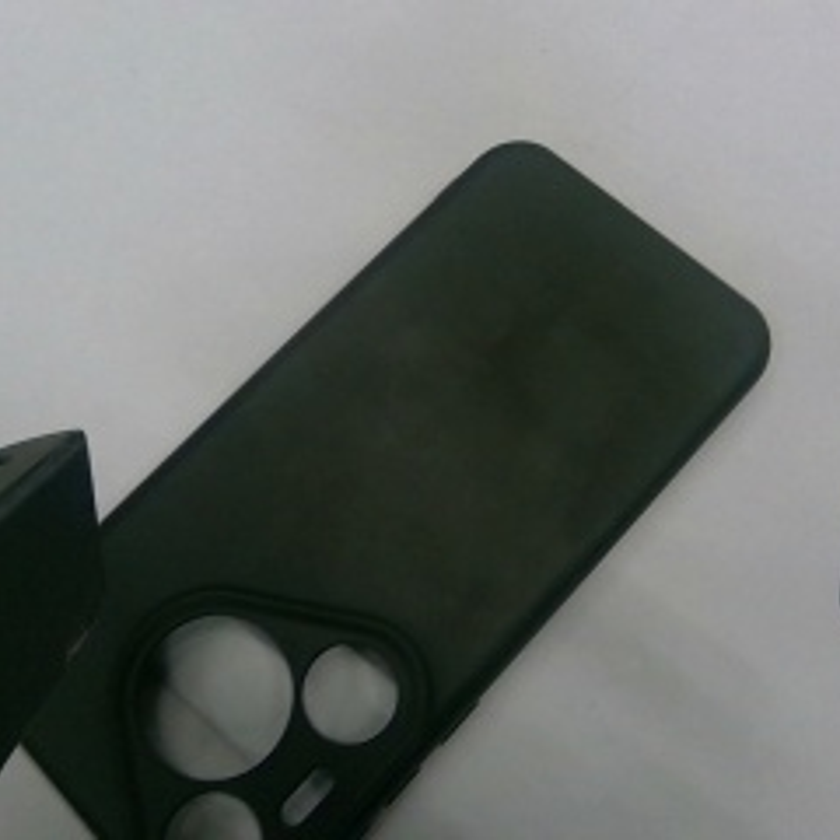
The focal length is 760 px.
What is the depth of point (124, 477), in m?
0.16
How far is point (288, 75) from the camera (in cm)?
19.0
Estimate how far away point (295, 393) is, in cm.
15.7
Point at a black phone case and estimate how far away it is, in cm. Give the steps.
Pixel: (386, 509)
Edge pixels: (229, 400), (517, 650)
Size in the image = √((517 − 229)² + (650 − 400)²) = 381 px
Real size ≈ 7.6 cm
Depth = focal length × real size / size in the image = 760 × 7.6 / 381 = 15.2 cm
